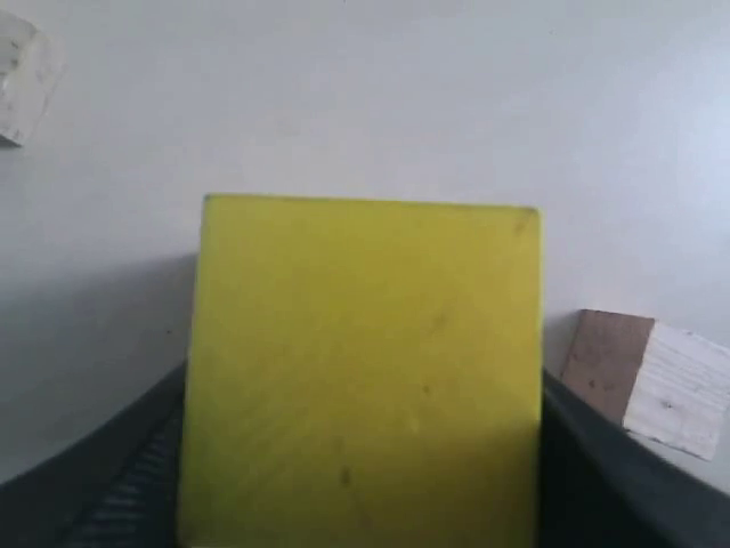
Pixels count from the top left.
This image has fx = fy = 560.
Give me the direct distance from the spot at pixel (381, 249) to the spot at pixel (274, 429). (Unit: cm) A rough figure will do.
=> About 3 cm.
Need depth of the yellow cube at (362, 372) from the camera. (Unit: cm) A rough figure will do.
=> About 8 cm.
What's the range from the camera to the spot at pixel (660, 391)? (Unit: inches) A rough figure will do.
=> About 9 in.
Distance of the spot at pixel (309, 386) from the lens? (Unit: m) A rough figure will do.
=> About 0.08 m.
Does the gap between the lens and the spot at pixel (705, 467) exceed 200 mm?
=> Yep.
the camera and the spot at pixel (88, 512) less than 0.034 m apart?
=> Nope.
